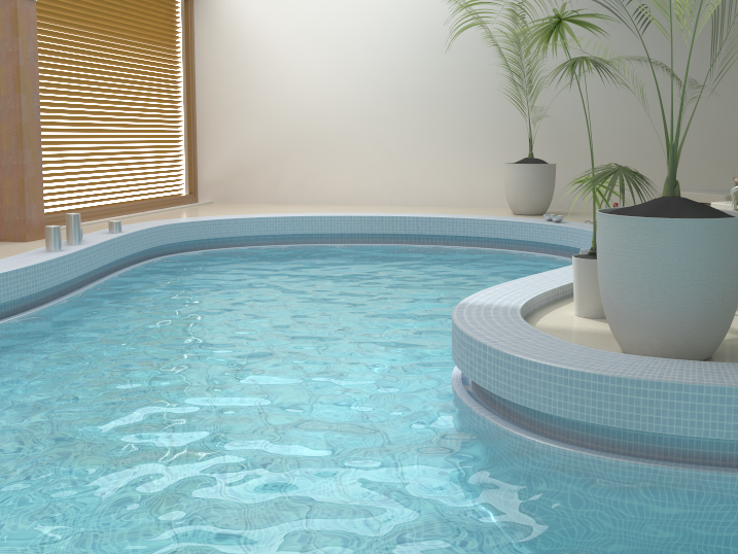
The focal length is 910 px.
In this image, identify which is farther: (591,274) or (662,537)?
(591,274)

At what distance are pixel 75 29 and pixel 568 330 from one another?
7931 millimetres

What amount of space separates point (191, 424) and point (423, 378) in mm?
1258

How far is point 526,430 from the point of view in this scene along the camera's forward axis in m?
3.84

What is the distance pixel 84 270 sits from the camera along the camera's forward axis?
745cm

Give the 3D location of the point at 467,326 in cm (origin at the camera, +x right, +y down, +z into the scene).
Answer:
(47, 24, 433)

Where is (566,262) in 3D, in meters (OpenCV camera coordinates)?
(1.96, -0.15, 8.97)

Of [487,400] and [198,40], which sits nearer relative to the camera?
[487,400]

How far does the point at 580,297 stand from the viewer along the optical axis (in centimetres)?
492

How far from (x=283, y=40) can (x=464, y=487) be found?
10451 mm

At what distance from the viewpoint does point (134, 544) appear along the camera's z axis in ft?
9.40

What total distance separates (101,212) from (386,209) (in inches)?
143

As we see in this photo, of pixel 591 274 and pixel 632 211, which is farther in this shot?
pixel 591 274

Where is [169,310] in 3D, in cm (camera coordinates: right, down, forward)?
(-141, 23, 659)

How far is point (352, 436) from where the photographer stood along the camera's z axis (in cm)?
383

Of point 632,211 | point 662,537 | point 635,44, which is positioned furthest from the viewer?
point 635,44

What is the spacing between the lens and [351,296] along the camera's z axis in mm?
7122

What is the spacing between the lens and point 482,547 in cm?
279

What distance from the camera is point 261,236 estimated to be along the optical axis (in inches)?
408

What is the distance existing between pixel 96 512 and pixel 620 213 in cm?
246

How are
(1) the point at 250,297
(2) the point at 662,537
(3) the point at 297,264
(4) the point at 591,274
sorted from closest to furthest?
(2) the point at 662,537 → (4) the point at 591,274 → (1) the point at 250,297 → (3) the point at 297,264

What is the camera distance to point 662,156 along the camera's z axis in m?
11.8

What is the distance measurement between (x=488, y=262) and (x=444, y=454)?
218 inches
